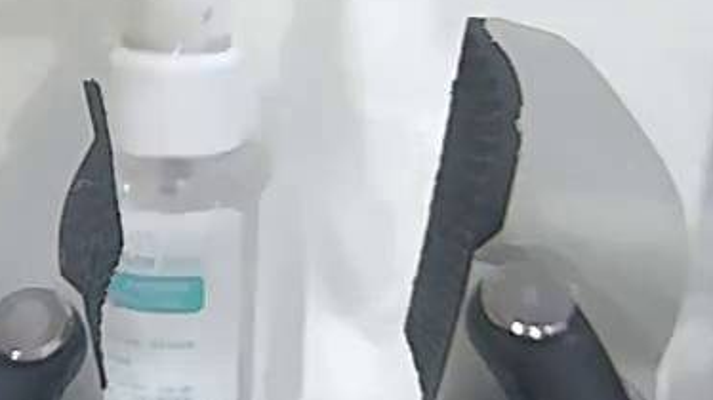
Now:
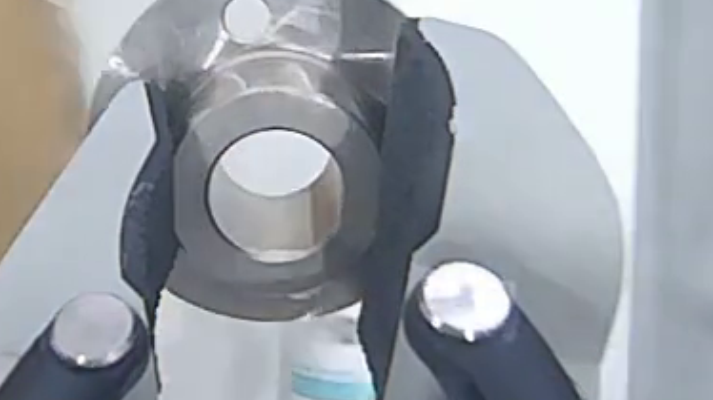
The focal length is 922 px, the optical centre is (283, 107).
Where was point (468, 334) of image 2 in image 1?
moved
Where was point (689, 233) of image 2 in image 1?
out of view
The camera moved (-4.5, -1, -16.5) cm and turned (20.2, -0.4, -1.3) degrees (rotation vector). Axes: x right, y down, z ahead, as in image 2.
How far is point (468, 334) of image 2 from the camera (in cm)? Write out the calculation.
Match in image 1: it moved, so can't triangulate
Depth: about 8.4 cm
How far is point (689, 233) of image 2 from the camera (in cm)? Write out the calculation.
Match in image 1: out of view, so can't triangulate
Depth: about 89.9 cm
